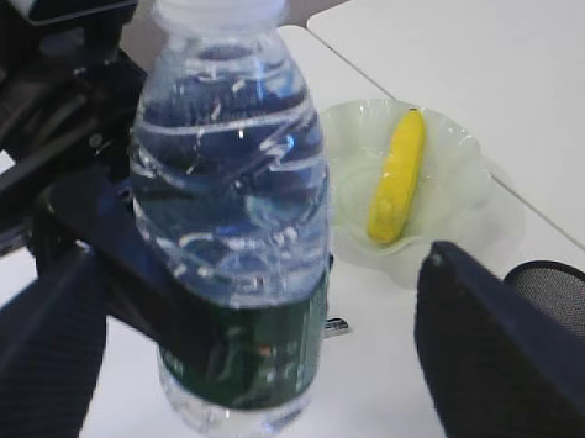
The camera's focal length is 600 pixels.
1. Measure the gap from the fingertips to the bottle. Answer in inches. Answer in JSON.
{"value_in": 2.7}
